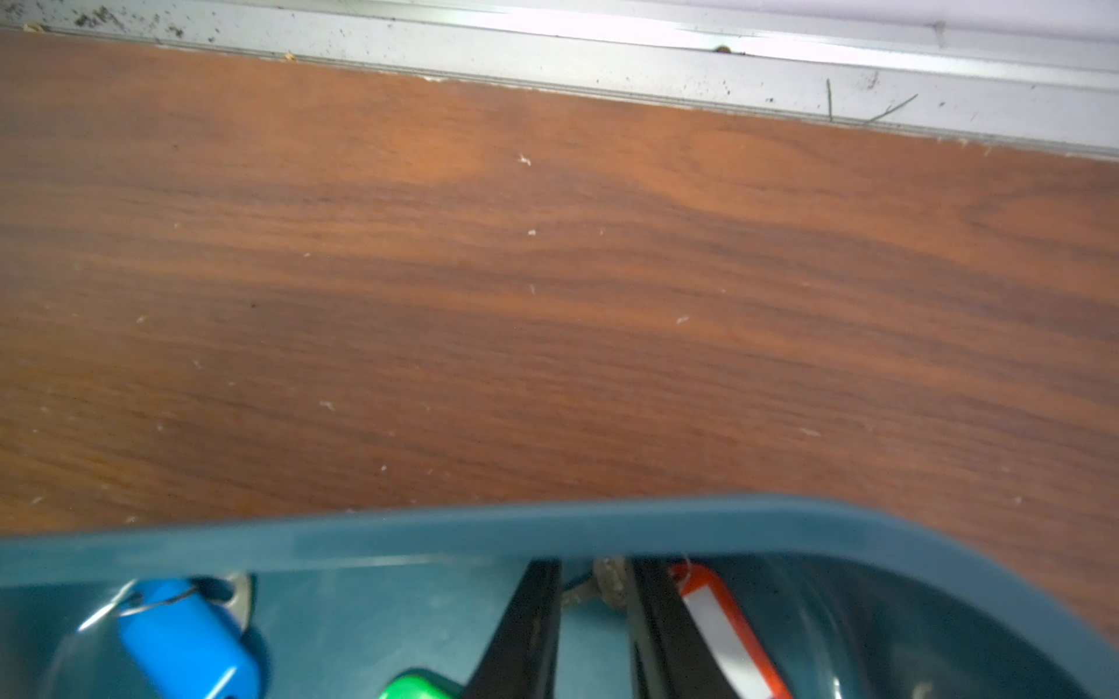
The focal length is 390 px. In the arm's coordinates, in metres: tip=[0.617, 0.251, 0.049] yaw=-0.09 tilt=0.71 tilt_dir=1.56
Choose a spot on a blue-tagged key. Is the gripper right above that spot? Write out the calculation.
Blue-tagged key: pixel (180, 636)
Where the gripper would land: (579, 556)
Error right in the image ≈ -0.114 m
Error up in the image ≈ -0.021 m
Image right, in the arm's axes = (cos(yaw), sin(yaw)) = (cos(-0.09), sin(-0.09)) = (0.996, -0.090)
Image up, in the arm's axes = (-sin(yaw), cos(yaw)) = (0.090, 0.996)
Move = error right × image right + error up × image up = -0.114 × (0.996, -0.090) + (-0.021) × (0.090, 0.996) = (-0.115, -0.011) m
New position = tip + move = (0.617, 0.251) + (-0.115, -0.011) = (0.502, 0.240) m
Distance to move = √((-0.115)² + (-0.011)²) = 0.116 m
Lined up (within 0.02 m)? 0.116 ≥ 0.02, so no
